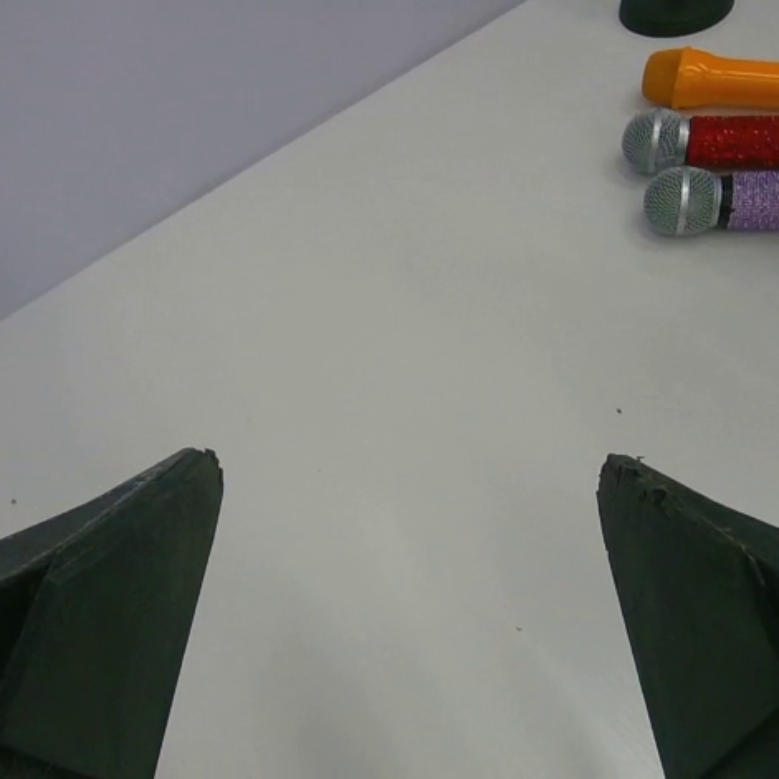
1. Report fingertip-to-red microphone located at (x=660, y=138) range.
44.9 cm
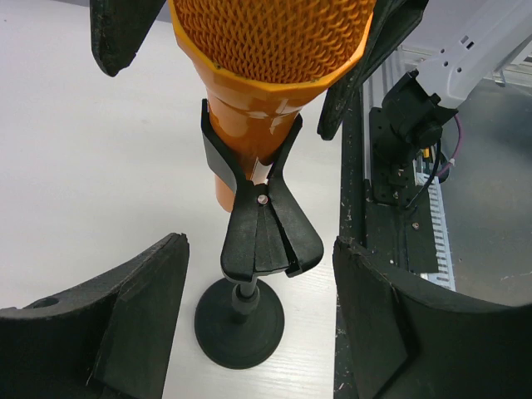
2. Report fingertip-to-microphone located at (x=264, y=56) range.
9.2 cm
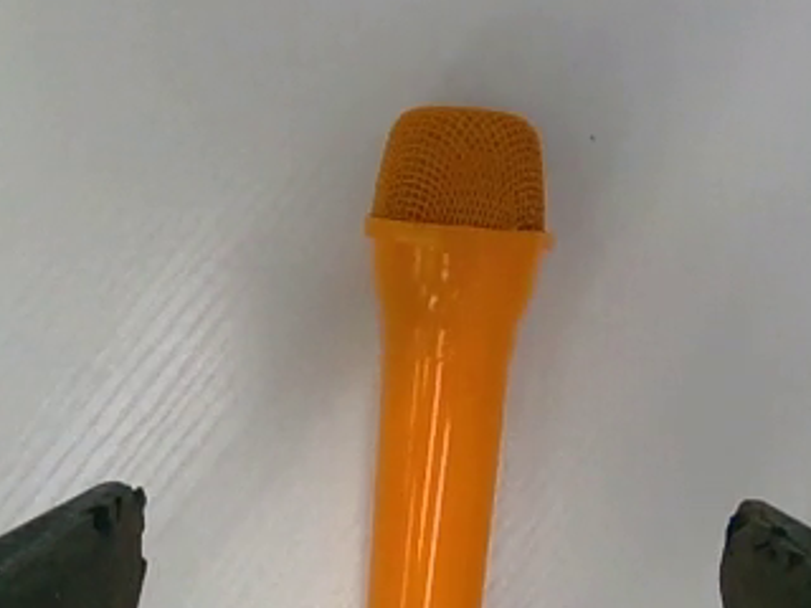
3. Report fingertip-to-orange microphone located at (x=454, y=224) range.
11.0 cm
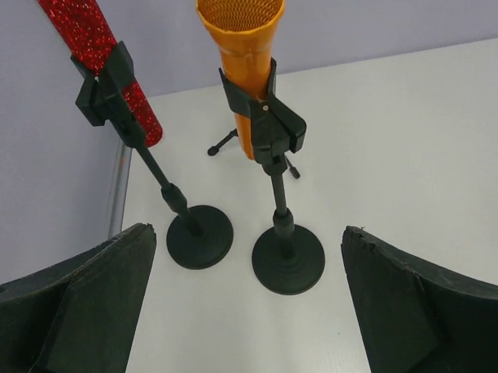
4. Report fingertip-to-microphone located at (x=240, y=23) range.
13.3 cm
